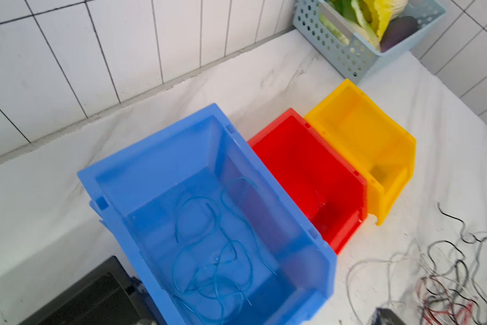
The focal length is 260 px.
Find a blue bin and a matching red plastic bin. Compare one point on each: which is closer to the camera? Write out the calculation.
Blue bin: pixel (233, 260), depth ≈ 33.4 cm
Matching red plastic bin: pixel (325, 186), depth ≈ 37.7 cm
Depths: 33.4 < 37.7
Closer to the camera: blue bin
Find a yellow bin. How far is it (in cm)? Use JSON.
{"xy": [353, 125], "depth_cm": 42.8}
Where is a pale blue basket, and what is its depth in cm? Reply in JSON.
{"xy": [356, 59], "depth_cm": 47.4}
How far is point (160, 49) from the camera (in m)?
0.37
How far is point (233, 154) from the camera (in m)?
0.29
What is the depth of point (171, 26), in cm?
35.6
